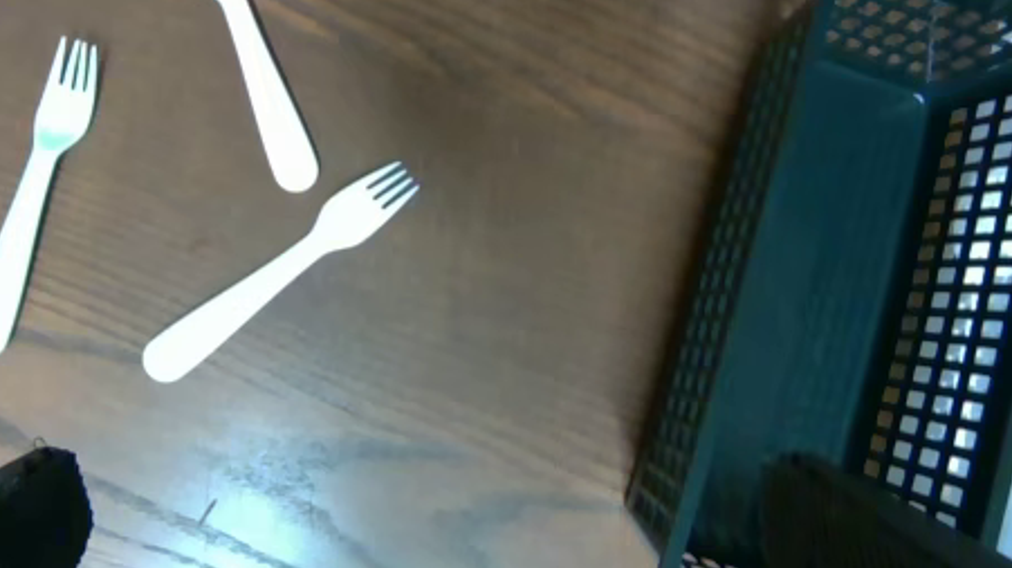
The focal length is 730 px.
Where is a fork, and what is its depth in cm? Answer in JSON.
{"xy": [357, 209], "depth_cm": 36.6}
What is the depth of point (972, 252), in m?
0.34
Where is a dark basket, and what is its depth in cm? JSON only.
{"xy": [876, 299], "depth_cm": 38.1}
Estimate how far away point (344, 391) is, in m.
0.36
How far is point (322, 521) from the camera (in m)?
0.36
